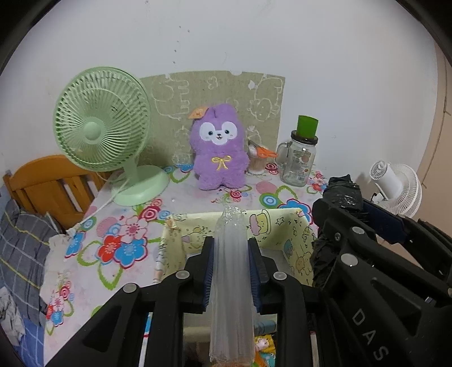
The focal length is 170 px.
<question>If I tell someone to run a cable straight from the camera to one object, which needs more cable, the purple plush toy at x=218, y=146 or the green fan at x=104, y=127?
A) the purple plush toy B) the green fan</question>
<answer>A</answer>
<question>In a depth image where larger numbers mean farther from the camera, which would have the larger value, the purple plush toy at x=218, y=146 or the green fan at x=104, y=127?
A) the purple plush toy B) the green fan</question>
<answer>A</answer>
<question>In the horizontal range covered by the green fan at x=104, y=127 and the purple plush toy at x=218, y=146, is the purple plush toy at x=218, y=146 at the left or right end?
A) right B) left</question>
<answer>A</answer>
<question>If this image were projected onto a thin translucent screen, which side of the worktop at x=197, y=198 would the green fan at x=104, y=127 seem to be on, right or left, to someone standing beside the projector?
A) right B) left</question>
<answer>B</answer>
